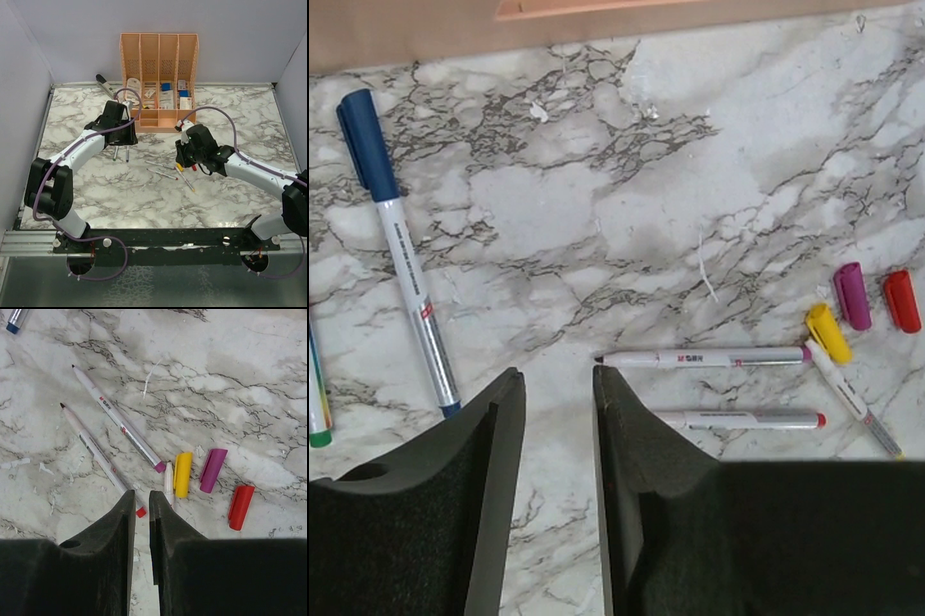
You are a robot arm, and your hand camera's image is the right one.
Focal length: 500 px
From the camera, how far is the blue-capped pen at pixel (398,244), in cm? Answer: 20.1
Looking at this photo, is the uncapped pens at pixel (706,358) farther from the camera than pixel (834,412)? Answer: no
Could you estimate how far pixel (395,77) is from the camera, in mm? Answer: 196
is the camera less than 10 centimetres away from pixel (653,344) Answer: no
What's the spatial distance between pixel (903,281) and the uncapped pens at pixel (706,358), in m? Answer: 0.139
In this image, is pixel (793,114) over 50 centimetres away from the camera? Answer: no
